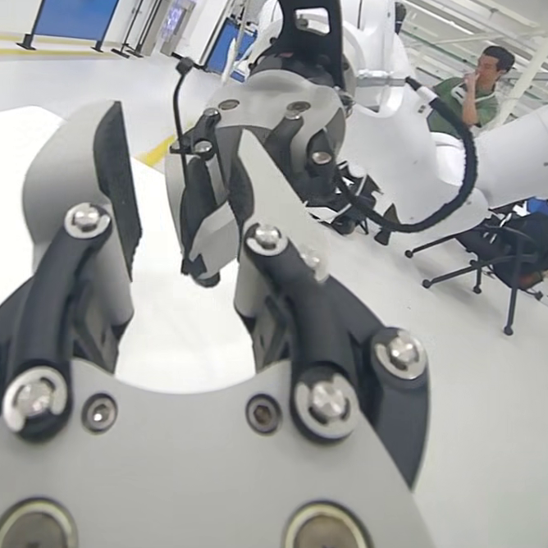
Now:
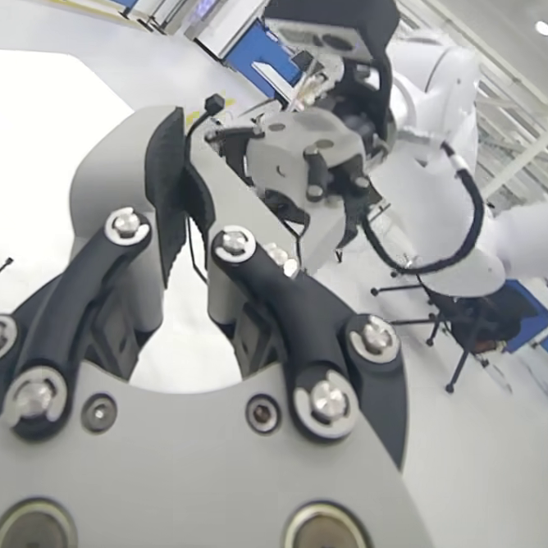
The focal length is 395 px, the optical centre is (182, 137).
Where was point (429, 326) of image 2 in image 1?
[472, 274]
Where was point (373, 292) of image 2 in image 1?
[408, 254]
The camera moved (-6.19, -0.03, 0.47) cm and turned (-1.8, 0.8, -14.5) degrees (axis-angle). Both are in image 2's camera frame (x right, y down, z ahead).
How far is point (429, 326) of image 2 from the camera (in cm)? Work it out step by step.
Same point in image 1: (472, 274)
Lens distortion: too large to triangulate
Depth: about 308.1 cm
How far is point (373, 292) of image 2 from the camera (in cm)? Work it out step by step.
Same point in image 1: (408, 254)
Lens distortion: small
Corrected for the turn = (408, 254) rotated by (1.8, -0.8, 14.5) degrees = (364, 291)
Shift in x = 364 - 373 = -9 px, too small to triangulate
Depth: about 294.9 cm
